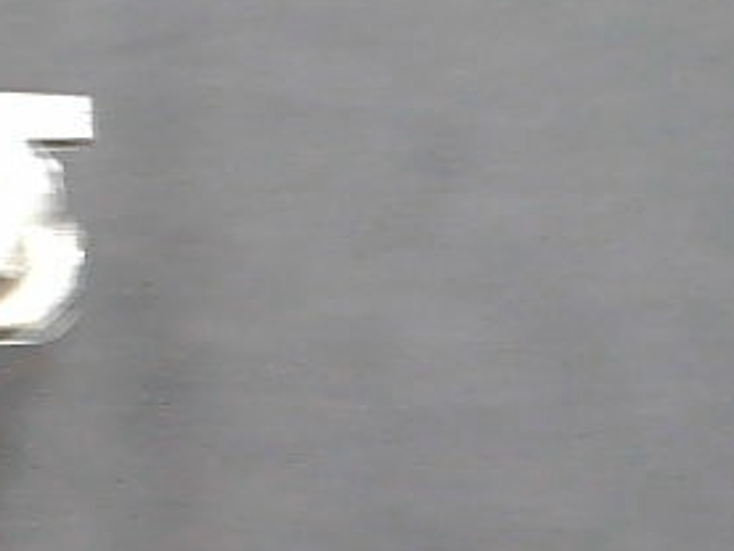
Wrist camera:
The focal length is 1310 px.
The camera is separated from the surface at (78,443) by 36.2 centimetres.
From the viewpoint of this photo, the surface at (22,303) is 33.1 centimetres away.
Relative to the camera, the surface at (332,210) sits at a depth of 39.1 centimetres.
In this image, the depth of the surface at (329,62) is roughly 40.6 centimetres.
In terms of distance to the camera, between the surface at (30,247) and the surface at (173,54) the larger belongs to the surface at (173,54).
